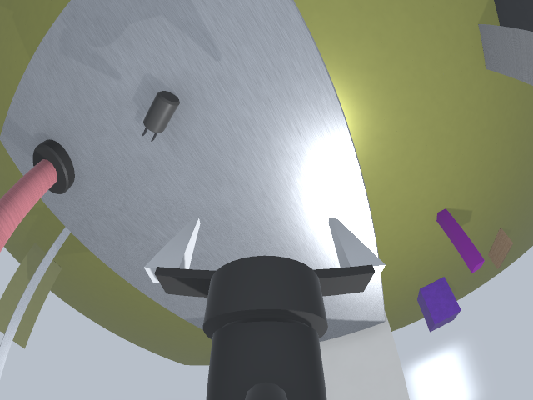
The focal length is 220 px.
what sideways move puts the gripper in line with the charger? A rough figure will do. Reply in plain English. Taken left-right from the claw, the charger is located 10 cm left.
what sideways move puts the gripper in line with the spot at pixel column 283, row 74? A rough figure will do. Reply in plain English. Taken left-right from the claw, the spot at pixel column 283, row 74 is located 2 cm right.
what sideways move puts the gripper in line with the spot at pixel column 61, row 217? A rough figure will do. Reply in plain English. Taken left-right from the claw, the spot at pixel column 61, row 217 is located 40 cm left.
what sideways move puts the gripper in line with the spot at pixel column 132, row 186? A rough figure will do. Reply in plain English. Taken left-right from the claw, the spot at pixel column 132, row 186 is located 18 cm left.
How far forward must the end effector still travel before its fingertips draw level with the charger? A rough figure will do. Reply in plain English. Moving straight along its axis, the tool tip reaches the level of the charger after 8 cm.
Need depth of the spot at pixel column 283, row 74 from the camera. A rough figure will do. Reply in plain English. The spot at pixel column 283, row 74 has a depth from the camera of 20 cm.
